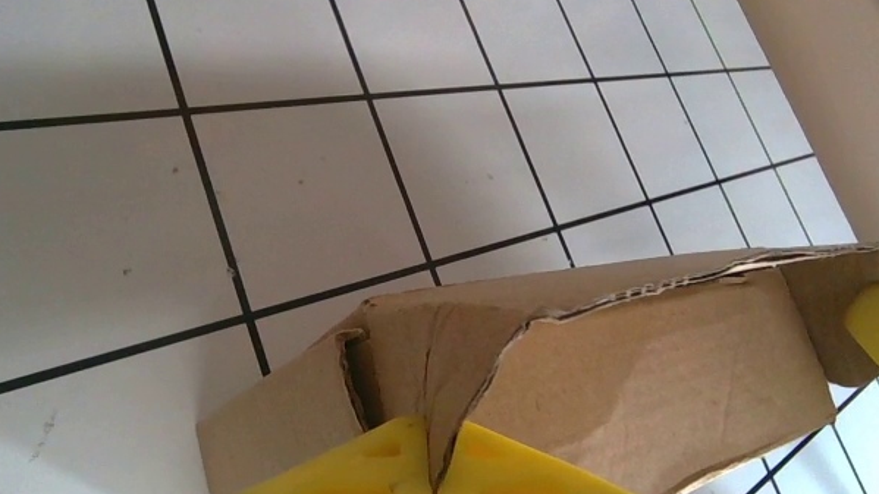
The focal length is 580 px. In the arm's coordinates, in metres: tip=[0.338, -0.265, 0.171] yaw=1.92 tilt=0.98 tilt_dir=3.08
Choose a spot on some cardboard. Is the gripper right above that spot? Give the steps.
Cardboard: pixel (661, 371)
Spot straight below the gripper: (223, 471)
Gap right in the image ≈ 0.081 m
Gap up in the image ≈ 0.021 m
Image right, in the arm's axes = (cos(yaw), sin(yaw)) = (cos(1.92), sin(1.92)) = (-0.342, 0.940)
Image up, in the arm's axes = (-sin(yaw), cos(yaw)) = (-0.940, -0.342)
Move = gap right · image right + gap up · image up = 0.081 · (-0.342, 0.940) + 0.021 · (-0.940, -0.342) = (-0.047, 0.069) m
Target = tip + move = (0.338, -0.265) + (-0.047, 0.069) = (0.291, -0.196) m
Length of the move = √((-0.047)² + 0.069²) = 0.083 m
Lined up (within 0.02 m)? 0.083 ≥ 0.02, so no
